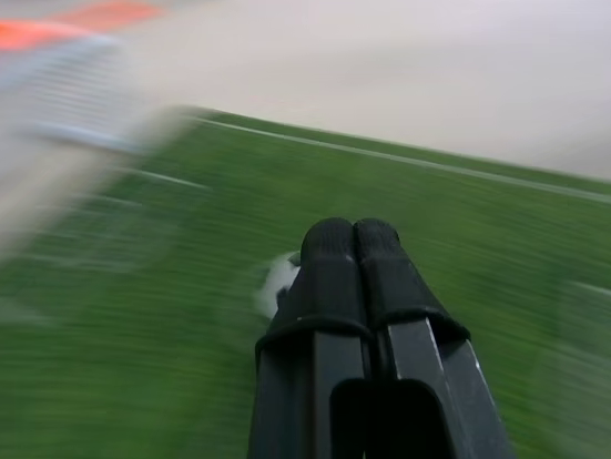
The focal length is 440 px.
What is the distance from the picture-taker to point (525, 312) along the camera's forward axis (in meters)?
0.137

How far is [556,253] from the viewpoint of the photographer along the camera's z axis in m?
0.154

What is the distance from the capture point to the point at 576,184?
175 millimetres

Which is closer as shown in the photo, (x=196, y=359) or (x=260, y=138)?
(x=196, y=359)

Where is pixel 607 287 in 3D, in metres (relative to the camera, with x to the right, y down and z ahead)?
(0.101, 0.019, 0.141)

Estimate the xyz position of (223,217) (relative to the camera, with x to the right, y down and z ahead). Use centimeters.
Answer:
(-3.5, -0.5, 18.9)

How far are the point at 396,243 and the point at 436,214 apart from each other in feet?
0.303

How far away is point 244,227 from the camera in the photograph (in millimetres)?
183

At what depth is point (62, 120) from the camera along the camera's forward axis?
0.260 m

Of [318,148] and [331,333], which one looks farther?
[318,148]

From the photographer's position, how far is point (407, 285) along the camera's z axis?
7.2 centimetres

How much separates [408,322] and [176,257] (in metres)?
0.128

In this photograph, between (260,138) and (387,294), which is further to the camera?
(260,138)

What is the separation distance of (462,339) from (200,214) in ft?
0.473

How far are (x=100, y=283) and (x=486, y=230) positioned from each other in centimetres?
14.9

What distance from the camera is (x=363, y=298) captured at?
0.071 meters

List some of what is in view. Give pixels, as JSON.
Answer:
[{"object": "tiny white soccer ball", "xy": [277, 282]}]

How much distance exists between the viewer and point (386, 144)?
0.207 metres
